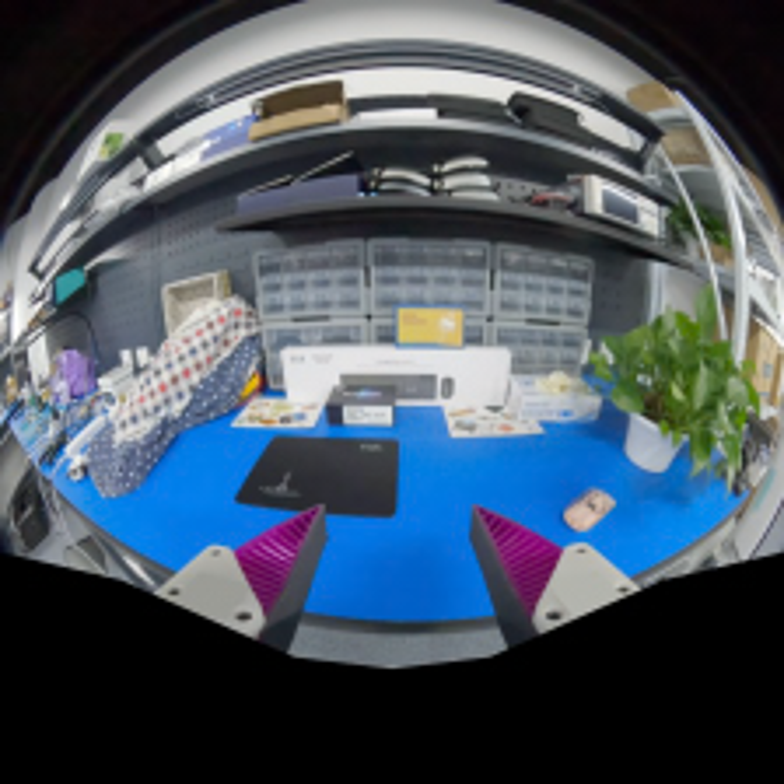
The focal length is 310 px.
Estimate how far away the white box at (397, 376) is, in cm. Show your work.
Real span ≈ 53.7 cm
Endpoints: (285, 376), (509, 376)
Span in the image = 509 − 285 = 224 px
Depth = focal length × real span / span in the image = 310 × 53.7 / 224 = 74.3 cm
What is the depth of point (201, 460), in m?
0.523
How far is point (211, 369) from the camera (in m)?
0.664
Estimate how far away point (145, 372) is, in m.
0.555
